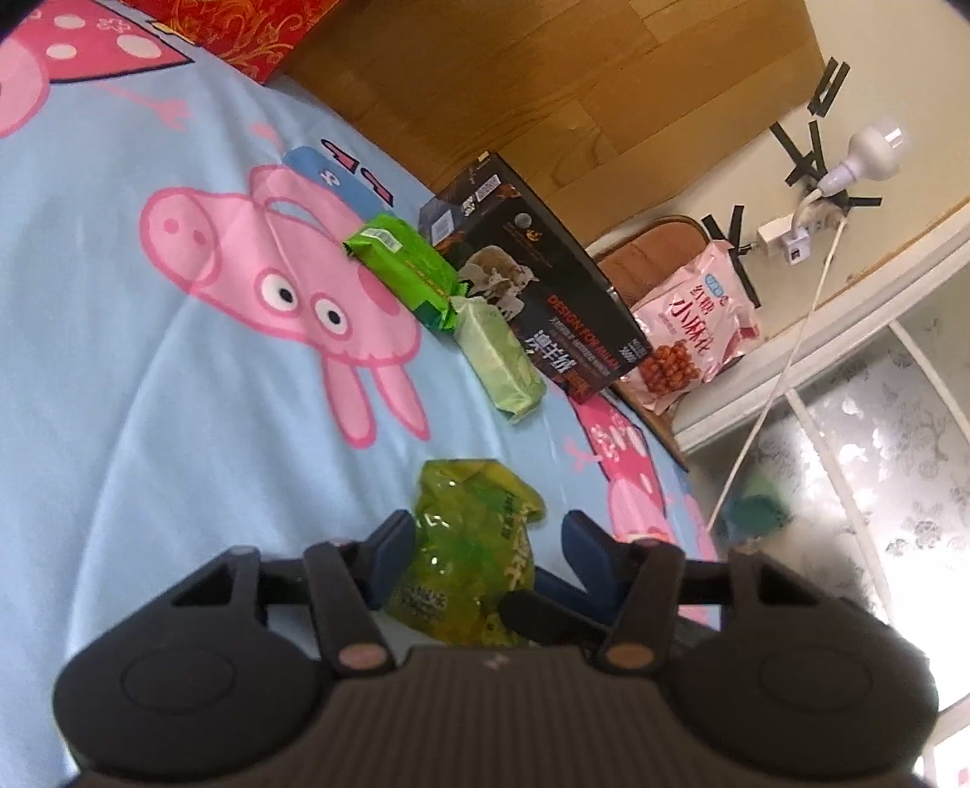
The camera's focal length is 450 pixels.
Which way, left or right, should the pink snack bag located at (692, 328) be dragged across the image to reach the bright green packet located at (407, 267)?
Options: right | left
left
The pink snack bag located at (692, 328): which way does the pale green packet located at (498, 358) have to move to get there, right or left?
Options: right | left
right
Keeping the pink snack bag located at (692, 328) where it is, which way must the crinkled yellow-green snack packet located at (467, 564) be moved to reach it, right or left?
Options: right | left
right
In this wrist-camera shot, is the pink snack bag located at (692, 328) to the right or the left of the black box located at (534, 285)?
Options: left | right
right
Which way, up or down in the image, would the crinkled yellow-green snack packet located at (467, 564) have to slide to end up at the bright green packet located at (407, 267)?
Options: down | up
up
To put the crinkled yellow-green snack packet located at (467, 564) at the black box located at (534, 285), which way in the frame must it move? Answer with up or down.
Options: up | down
up
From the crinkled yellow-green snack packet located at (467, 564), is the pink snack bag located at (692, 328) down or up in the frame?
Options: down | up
up
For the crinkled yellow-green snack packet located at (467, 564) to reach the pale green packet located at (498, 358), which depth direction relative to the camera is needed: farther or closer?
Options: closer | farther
farther
